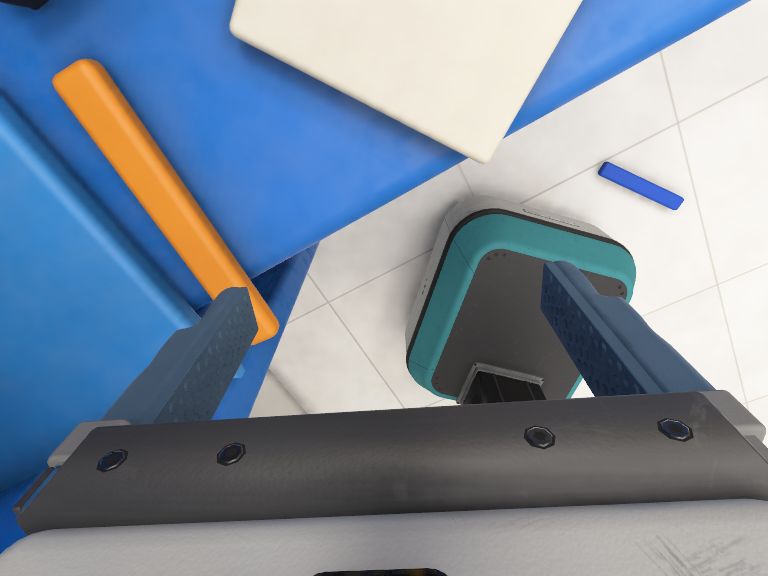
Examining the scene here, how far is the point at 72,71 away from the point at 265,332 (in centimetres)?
23.4

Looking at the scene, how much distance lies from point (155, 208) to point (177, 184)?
26 mm

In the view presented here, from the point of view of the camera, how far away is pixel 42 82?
0.313 m

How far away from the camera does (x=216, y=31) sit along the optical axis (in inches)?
11.69

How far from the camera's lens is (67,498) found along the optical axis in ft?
0.217

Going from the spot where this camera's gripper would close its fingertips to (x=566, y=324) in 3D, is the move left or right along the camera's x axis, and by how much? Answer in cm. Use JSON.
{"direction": "right", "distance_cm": 5.5}

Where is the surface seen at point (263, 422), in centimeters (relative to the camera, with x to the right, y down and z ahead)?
(-2.2, 2.4, 7.7)

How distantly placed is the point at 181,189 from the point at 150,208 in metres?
0.028

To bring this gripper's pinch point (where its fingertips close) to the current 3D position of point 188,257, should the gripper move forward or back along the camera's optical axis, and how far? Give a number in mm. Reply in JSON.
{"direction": "forward", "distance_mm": 186}

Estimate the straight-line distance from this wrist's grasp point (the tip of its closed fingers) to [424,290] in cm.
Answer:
93.0

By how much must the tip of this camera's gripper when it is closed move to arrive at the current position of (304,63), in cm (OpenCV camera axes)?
(-5.7, -15.3, 11.9)

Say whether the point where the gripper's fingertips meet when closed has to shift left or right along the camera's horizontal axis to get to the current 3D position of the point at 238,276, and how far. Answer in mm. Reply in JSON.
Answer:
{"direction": "left", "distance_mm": 128}

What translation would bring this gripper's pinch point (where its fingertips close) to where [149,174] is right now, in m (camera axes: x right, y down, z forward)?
(-0.180, -0.089, 0.156)

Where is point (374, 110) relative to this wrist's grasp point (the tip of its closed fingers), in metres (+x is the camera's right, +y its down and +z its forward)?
(-0.011, -0.137, 0.155)

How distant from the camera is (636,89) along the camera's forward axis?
3.237ft

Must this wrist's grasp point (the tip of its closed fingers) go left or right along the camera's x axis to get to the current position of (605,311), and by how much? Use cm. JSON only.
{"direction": "right", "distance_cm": 5.9}

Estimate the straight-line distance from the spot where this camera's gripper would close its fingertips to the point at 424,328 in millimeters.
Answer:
884

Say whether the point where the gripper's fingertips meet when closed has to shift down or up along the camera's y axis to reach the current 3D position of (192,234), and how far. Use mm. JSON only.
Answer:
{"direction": "up", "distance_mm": 47}

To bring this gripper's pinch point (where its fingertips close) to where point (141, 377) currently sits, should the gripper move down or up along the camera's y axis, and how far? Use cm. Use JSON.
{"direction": "down", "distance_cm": 2.1}

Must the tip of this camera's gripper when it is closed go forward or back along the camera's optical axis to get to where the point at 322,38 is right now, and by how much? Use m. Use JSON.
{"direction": "forward", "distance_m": 0.113}
